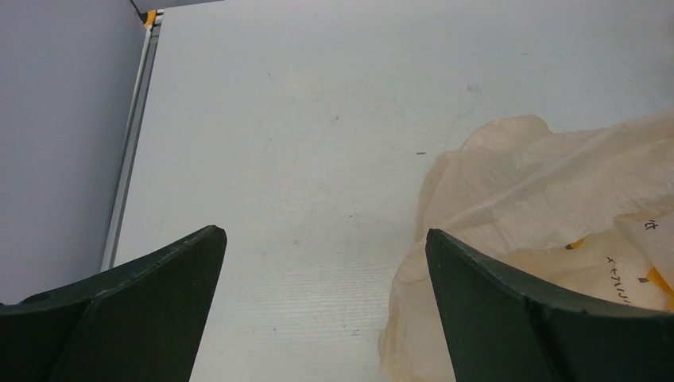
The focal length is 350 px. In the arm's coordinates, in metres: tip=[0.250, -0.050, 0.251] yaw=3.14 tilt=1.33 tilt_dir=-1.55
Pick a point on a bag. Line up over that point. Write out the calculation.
Bag: at (551, 199)
Going straight down, the gripper lands at: (348, 308)
Offset right in the picture ≈ 0.129 m
Offset up in the picture ≈ 0.036 m
Picture right, in the arm's axes = (cos(yaw), sin(yaw)) = (cos(3.14), sin(3.14)) = (-1.000, 0.002)
Picture up, in the arm's axes = (-sin(yaw), cos(yaw)) = (-0.002, -1.000)
Move = offset right × picture right + offset up × picture up = 0.129 × (-1.000, 0.002) + 0.036 × (-0.002, -1.000) = (-0.129, -0.036) m
Target = tip + move = (0.250, -0.050) + (-0.129, -0.036) = (0.121, -0.086) m
Distance to move = √((-0.129)² + (-0.036)²) = 0.134 m
Lined up to begin with (within 0.02 m)? 0.134 ≥ 0.02, so no
